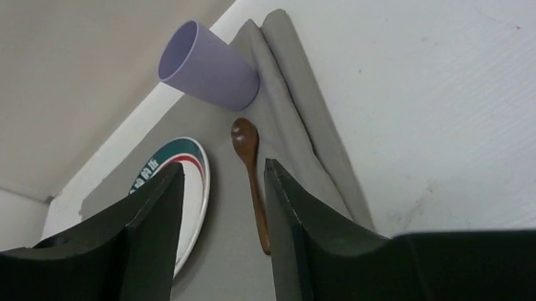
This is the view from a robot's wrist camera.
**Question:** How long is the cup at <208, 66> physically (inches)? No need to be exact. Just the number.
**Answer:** 5

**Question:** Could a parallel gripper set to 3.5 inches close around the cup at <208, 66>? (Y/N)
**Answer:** Y.

